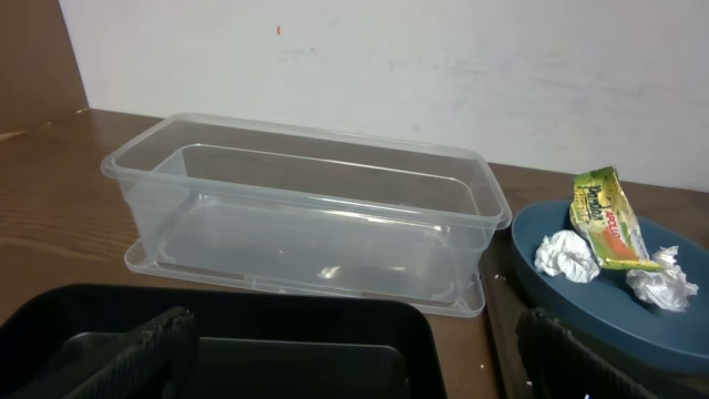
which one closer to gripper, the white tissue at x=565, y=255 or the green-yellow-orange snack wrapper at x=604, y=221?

the white tissue

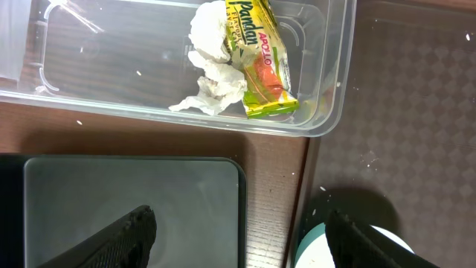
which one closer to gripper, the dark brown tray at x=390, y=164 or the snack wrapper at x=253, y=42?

the snack wrapper

